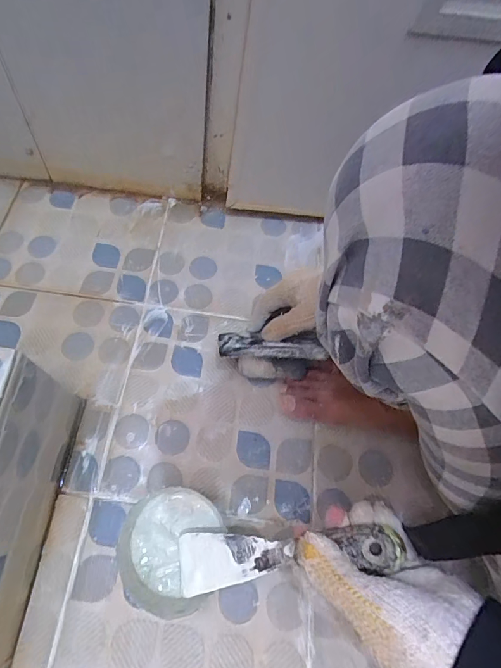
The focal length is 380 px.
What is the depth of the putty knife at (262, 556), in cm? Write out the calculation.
Edge pixels: (179, 566), (403, 540)
Actual span across the view: about 18.6 cm
Span in pixels = sqrt((403 - 179)^2 + (566 - 540)^2) = 226 px
Distance = focal length * actual span / span in pixels = 380 * 18.6 / 226 = 31.3 cm
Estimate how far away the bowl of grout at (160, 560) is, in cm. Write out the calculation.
Edge pixels: (169, 487), (169, 618)
Actual span across the view: about 13.3 cm
Span in pixels = 618 - 487 = 131 px
Distance = focal length * actual span / span in pixels = 380 * 13.3 / 131 = 38.6 cm
